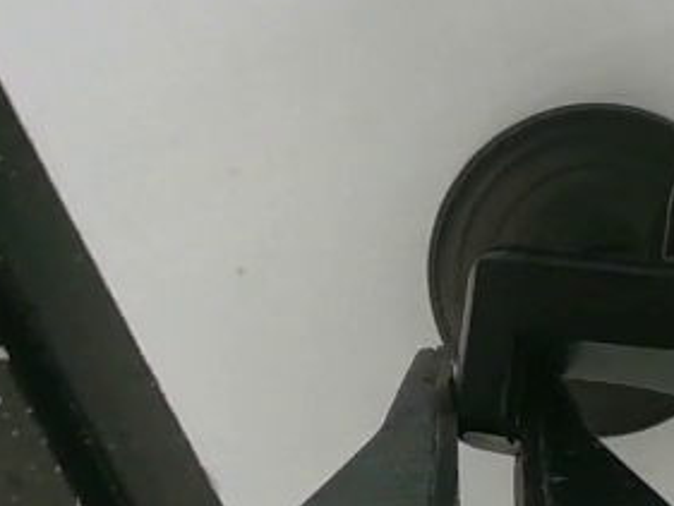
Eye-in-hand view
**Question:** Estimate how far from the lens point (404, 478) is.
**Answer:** approximately 3.7 inches

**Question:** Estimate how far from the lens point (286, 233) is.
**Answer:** approximately 13.2 inches

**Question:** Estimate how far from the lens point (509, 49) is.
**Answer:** approximately 12.8 inches

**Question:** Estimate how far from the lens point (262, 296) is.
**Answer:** approximately 13.2 inches

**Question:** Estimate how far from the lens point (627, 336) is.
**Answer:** approximately 4.5 inches

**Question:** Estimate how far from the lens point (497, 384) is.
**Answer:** approximately 4.6 inches

